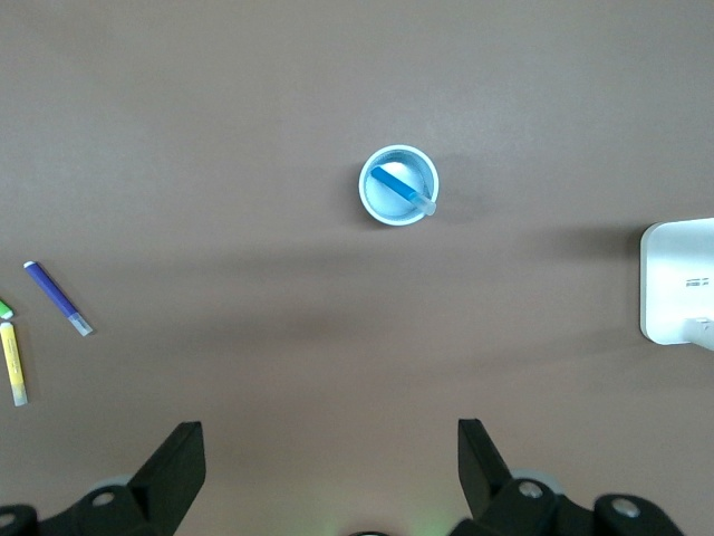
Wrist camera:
A string stretched from the spot at pixel 414,420 to the spot at pixel 663,143 would measure 51 centimeters.
Of the spot at pixel 576,19 and the spot at pixel 111,499, the one with the larger depth is the spot at pixel 576,19.
In this image, the depth of the spot at pixel 194,417 is roughly 67 centimeters.
The estimated depth of the spot at pixel 576,191 from the camera is 57 centimeters.
The vector from the spot at pixel 194,417 to the spot at pixel 643,50 has a length of 80 centimeters.
From the spot at pixel 576,19 to the spot at pixel 576,191 it is 21 centimeters.
Relative to the camera, the spot at pixel 663,143 sits at a depth of 56 centimeters.
The camera is separated from the spot at pixel 643,50 by 54 centimeters.
